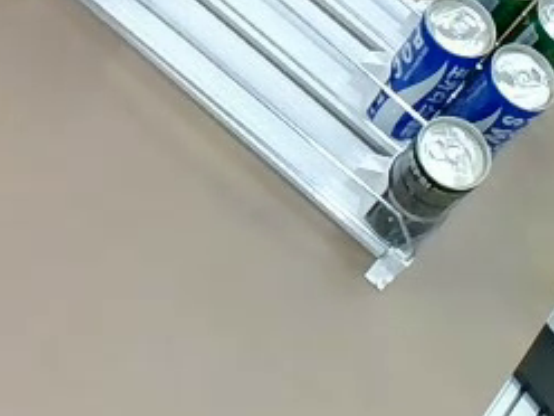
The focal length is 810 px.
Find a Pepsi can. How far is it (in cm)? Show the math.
Location: (454, 36)
Endpoints: (404, 46), (456, 88)
Span in the image = sqrt((456 - 404)^2 + (88 - 46)^2) = 67 px
Physical span: about 4.7 cm
Distance = focal length * physical span / span in the image = 810 * 4.7 / 67 = 56.8 cm
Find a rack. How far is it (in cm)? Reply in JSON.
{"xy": [280, 25], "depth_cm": 65.3}
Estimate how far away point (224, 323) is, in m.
0.569
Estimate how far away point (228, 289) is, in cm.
57.7
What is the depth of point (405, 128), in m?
0.622
